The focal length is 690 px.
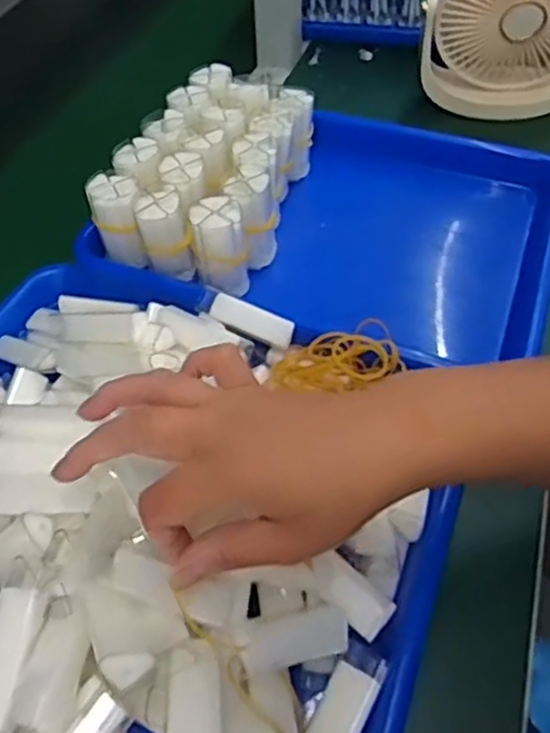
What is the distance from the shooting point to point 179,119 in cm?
51.3

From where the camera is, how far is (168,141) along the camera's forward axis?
49.7cm

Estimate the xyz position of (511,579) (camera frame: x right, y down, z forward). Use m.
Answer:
(0.124, 0.109, 0.401)

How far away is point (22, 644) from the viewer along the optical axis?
1.025 ft

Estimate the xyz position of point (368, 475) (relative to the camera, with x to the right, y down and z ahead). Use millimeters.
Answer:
(39, 44, 310)

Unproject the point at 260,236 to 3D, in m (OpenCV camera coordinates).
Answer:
(-0.011, -0.095, 0.489)

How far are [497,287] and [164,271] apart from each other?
11.81 inches

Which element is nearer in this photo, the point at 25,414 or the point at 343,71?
the point at 25,414

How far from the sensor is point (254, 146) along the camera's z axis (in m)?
0.486

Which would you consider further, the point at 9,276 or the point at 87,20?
the point at 87,20

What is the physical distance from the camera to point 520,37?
58.6cm

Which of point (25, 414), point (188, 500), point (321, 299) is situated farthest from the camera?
point (321, 299)

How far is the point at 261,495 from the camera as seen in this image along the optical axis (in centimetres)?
29.9

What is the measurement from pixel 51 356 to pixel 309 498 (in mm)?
226

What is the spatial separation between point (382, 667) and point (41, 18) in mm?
1947

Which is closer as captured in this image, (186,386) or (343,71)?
(186,386)

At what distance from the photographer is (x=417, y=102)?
655mm

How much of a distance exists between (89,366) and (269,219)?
0.540ft

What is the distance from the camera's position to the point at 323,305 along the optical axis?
0.657m

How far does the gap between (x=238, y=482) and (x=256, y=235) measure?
233mm

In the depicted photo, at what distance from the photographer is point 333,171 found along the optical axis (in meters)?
0.598

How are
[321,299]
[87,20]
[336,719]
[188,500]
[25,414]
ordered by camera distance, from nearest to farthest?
[188,500] < [336,719] < [25,414] < [321,299] < [87,20]

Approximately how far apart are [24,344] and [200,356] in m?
0.184
